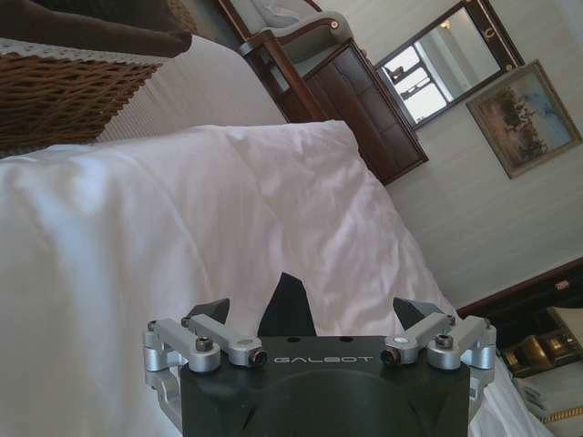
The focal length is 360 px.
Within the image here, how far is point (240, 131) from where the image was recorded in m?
0.527

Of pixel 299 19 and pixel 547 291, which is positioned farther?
pixel 547 291

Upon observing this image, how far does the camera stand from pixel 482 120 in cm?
310.6

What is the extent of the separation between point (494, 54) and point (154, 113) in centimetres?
315.0

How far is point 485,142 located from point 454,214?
2.288 ft

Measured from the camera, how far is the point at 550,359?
2.257m

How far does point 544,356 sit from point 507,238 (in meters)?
1.359

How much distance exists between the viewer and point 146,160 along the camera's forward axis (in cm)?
29.1

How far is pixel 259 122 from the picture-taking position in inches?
47.69

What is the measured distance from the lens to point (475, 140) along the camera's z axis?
10.403ft

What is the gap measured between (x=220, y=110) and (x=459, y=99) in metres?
2.758

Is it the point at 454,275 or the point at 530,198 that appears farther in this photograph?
the point at 454,275

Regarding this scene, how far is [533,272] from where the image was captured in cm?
335.9

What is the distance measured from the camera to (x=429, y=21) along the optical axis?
2973 millimetres

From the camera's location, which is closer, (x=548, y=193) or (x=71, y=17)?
(x=71, y=17)

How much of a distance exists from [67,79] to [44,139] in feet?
0.391

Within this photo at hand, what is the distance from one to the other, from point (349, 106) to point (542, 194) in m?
1.899

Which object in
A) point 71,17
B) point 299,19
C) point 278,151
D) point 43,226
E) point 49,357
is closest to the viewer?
point 49,357

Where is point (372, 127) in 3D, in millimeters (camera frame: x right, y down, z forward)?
(636, -771, 2903)

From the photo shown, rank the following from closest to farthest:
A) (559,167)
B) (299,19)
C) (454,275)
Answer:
1. (299,19)
2. (559,167)
3. (454,275)

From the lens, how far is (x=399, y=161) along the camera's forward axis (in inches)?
115.27

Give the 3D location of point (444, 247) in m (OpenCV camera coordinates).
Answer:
(1.479, 0.235, 3.499)

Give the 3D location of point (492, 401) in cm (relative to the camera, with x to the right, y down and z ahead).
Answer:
(62.7, 56.5, 112.4)
